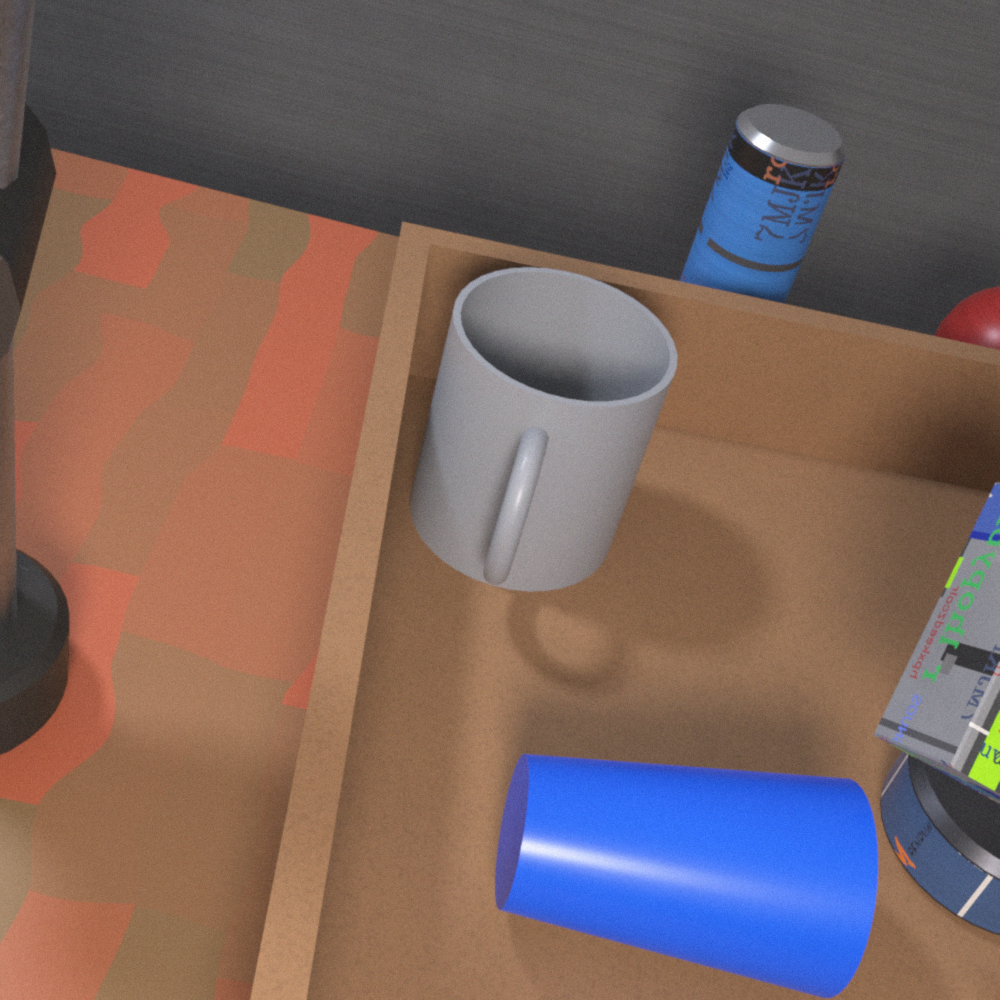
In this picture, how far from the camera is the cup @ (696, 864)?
roughly 42.4 cm
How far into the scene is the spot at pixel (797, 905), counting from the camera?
roughly 42.3 cm
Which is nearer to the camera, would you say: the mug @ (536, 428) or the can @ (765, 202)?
the mug
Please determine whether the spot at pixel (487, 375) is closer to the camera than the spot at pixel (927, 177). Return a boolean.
true
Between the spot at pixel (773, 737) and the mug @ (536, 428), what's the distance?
roughly 15.3 cm
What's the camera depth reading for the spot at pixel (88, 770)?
roughly 47.4 cm
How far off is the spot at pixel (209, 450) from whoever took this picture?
roughly 60.5 cm
